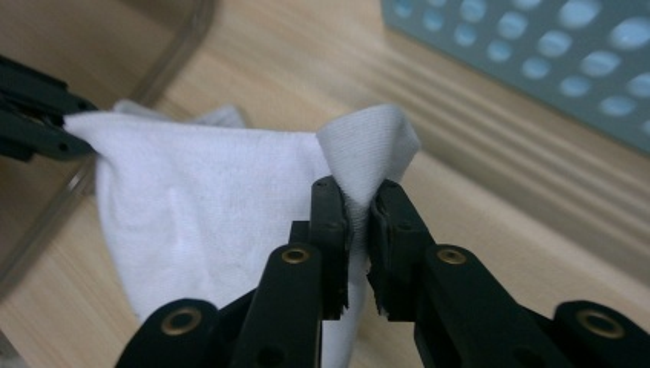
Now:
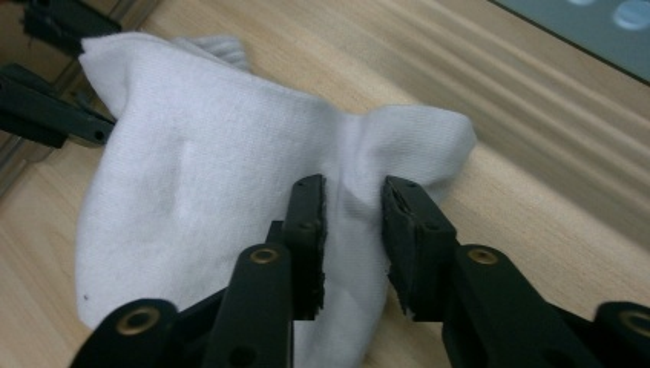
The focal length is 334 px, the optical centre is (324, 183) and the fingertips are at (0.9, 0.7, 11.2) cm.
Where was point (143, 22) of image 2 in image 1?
[159, 95]
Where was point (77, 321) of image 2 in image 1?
[127, 321]
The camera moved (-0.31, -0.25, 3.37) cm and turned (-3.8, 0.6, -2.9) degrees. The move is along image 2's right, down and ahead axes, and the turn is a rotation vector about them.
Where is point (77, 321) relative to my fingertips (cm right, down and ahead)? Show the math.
In image 1: (127, 321)
Lens distortion: small
Without the rotation = (127, 321) rotated by (3.8, -0.6, 2.9) degrees = (121, 287)
Disparity in x = 121 - 77 = 44 px
Pixels from centre = 121 - 324 = -203 px
Depth = (focal length * move right - pixels from centre * move ahead) / disparity = (334 * (-0.31) - (-203) * 3.37) / 44 = (-103.54 - (-684.11)) / 44 = 580.57 / 44 = 13.2 cm
Right of the camera = (x - centre x) * depth / focal length = (77 - 324) * 13.2 / 334 = -9.8 cm
Down from the camera = (y - centre y) * depth / focal length = (321 - 183) * 13.2 / 334 = 5.5 cm
Offset = (right, down, depth) - fingertips = (-9.8, 5.5, 13.2) - (0.9, 0.7, 11.2) = (-10.7, 4.8, 2.0) cm
Is that point where the fingertips would close? no
